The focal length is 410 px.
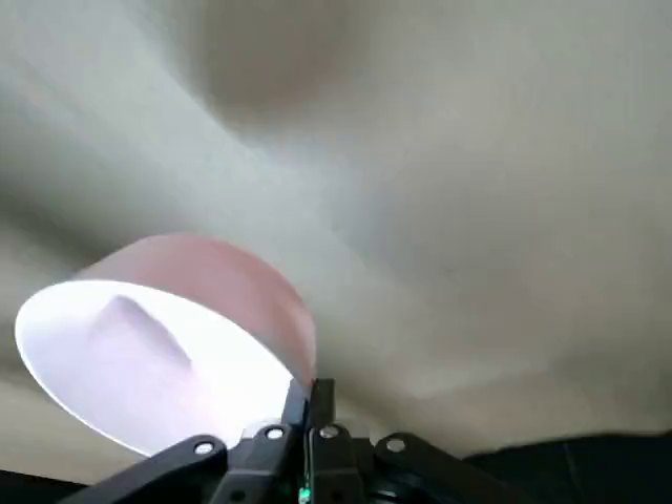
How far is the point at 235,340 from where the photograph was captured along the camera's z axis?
0.205m

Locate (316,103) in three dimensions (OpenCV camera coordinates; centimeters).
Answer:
(-1.1, -8.2, 22.1)

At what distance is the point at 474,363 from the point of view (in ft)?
1.484

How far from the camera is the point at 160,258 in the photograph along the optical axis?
0.434 feet

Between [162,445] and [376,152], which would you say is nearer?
[162,445]

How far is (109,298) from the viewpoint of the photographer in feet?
0.588

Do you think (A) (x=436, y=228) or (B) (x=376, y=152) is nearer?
(B) (x=376, y=152)

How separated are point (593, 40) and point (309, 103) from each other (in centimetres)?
14.3

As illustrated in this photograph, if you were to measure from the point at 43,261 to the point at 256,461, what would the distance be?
333 millimetres

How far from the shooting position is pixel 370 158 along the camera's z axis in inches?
9.78

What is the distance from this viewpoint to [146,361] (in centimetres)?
19.8

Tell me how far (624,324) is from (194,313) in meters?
0.391

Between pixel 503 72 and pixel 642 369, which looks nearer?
pixel 503 72

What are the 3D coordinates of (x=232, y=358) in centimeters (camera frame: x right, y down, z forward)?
(-5.4, 5.4, 21.0)

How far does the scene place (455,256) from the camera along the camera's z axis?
316 mm

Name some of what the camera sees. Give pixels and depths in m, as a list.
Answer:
- bowl (159, 347): 0.204 m

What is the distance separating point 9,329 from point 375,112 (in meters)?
0.447

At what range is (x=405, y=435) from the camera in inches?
4.11
